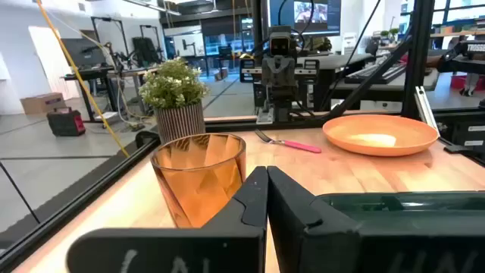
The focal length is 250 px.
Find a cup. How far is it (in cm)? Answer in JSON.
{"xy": [198, 178], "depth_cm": 19.8}
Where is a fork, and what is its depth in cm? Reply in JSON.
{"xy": [288, 142], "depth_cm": 63.3}
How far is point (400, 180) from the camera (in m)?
0.43
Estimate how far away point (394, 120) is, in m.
0.63
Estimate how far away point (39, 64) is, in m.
5.02
